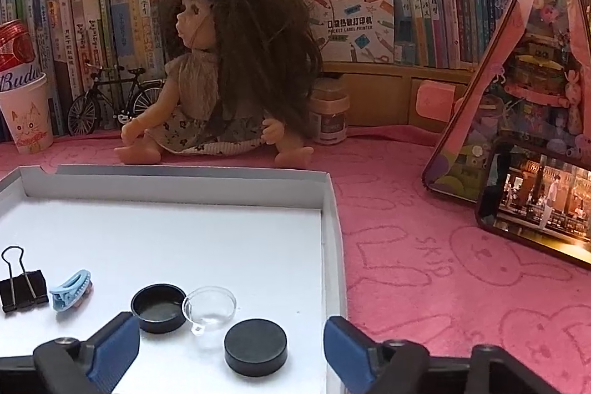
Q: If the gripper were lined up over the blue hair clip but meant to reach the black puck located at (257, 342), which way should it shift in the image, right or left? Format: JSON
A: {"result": "right"}
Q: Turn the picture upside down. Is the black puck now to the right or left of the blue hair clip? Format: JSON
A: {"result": "left"}
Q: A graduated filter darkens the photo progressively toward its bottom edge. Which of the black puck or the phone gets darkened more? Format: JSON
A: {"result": "the black puck"}
